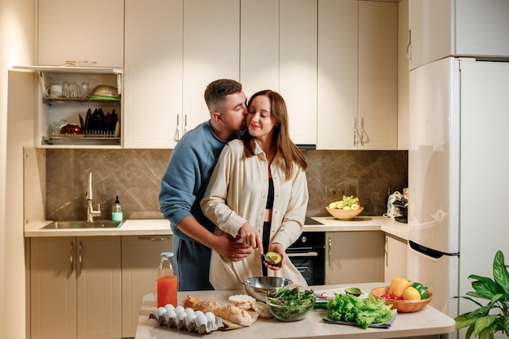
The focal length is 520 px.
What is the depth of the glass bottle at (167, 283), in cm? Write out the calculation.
Endpoints: (164, 251), (164, 306)
Physical size ≈ 19.5 cm
Size in pixels = 306 - 251 = 55 px
Distance = focal length * physical size / size in pixels = 520 * 19.5 / 55 = 184.4 cm
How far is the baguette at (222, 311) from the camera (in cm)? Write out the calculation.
Endpoints: (185, 298), (254, 321)
Physical size ≈ 25.3 cm
Size in pixels = sqrt((254 - 185)^2 + (321 - 298)^2) = 73 px
Distance = focal length * physical size / size in pixels = 520 * 25.3 / 73 = 180.2 cm
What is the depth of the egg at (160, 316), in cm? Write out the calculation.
Endpoints: (163, 307), (160, 325)
Physical size ≈ 6.2 cm
Size in pixels = sqrt((163 - 160)^2 + (325 - 307)^2) = 18 px
Distance = focal length * physical size / size in pixels = 520 * 6.2 / 18 = 179.1 cm
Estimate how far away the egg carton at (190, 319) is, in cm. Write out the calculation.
Endpoints: (152, 312), (222, 327)
Physical size ≈ 23.4 cm
Size in pixels = sqrt((222 - 152)^2 + (327 - 312)^2) = 72 px
Distance = focal length * physical size / size in pixels = 520 * 23.4 / 72 = 169.0 cm
